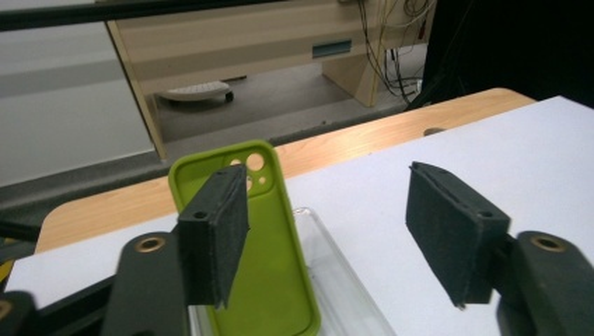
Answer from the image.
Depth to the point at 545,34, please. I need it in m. 1.178 m from the camera.
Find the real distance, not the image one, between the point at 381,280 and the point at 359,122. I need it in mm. I get 1462 mm.
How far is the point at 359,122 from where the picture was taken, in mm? 1668 mm, roughly.
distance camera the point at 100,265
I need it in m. About 0.288 m.
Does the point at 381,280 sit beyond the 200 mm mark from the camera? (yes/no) Yes
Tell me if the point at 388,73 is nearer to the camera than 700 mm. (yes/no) No
